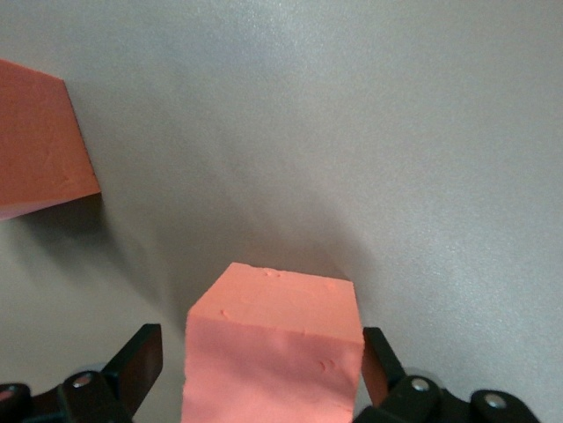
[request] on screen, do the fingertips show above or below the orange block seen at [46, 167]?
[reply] below
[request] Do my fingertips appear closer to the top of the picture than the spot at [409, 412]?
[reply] yes
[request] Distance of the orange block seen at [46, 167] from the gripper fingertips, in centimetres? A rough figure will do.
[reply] 12 centimetres
